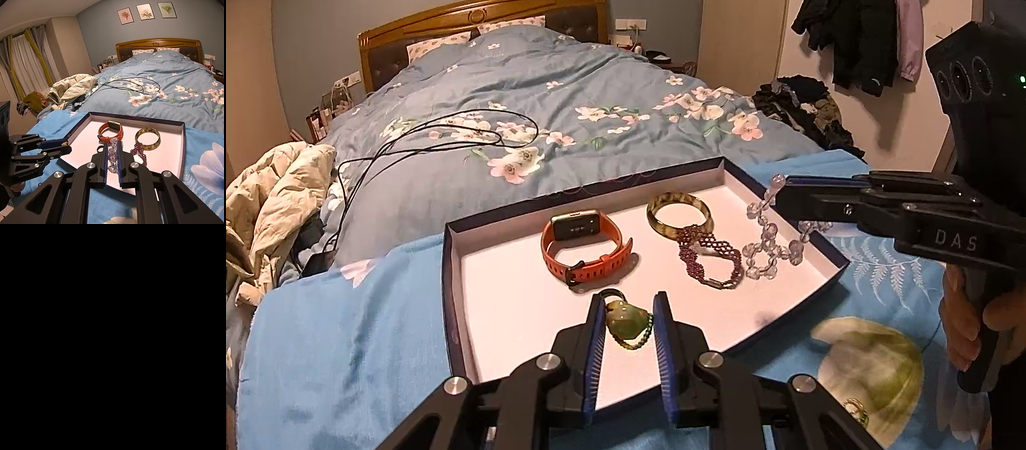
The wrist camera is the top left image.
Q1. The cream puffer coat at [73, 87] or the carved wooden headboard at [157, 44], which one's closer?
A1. The cream puffer coat.

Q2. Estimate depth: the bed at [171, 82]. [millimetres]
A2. 742 mm.

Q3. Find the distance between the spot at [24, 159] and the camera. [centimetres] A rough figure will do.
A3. 10 cm.

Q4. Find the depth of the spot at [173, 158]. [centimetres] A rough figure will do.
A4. 18 cm.

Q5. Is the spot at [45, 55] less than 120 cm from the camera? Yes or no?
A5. No.

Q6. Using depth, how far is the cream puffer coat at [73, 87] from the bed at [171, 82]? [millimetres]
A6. 828 mm.

